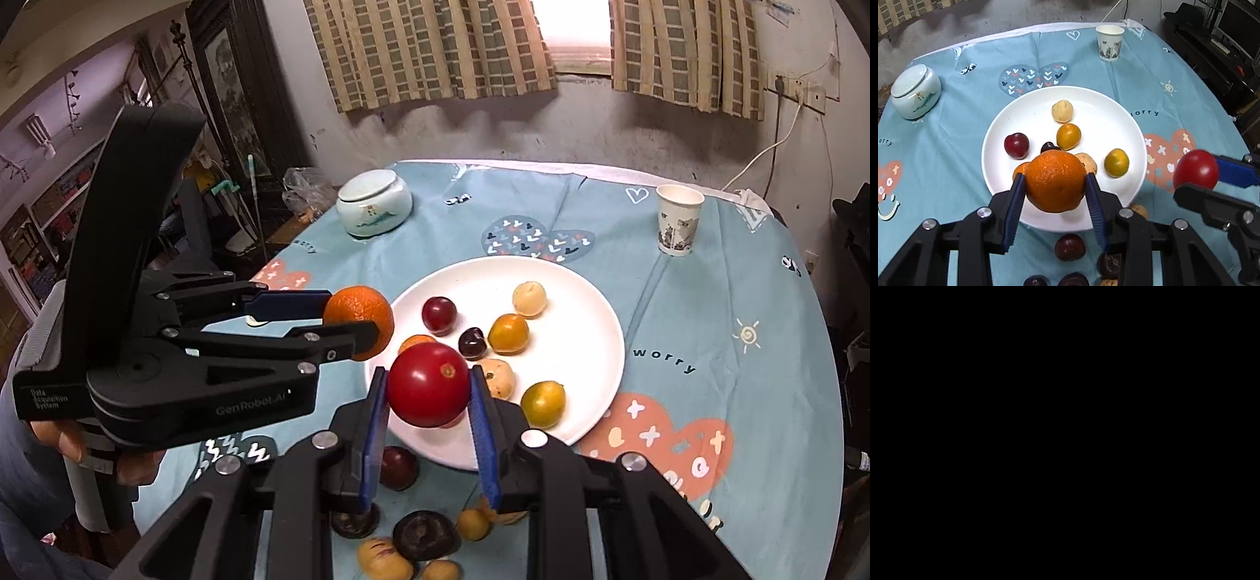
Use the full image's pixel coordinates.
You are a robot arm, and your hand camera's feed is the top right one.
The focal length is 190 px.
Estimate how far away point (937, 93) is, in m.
0.379
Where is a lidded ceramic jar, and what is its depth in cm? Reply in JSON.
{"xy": [914, 92], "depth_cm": 31.9}
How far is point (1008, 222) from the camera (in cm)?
7.4
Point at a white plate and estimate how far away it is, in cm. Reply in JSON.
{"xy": [999, 131], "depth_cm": 30.8}
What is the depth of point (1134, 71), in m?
0.424
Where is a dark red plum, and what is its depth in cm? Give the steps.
Position in the image: (1017, 144)
Opposite edges: (1017, 132), (1017, 159)
Apparent size = 159 − 132 = 27 px
Physical size ≈ 4.1 cm
Distance = focal length × physical size / apparent size = 190 × 4.1 / 27 = 28.9 cm
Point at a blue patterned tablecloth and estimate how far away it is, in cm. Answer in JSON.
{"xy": [947, 149], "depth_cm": 30.7}
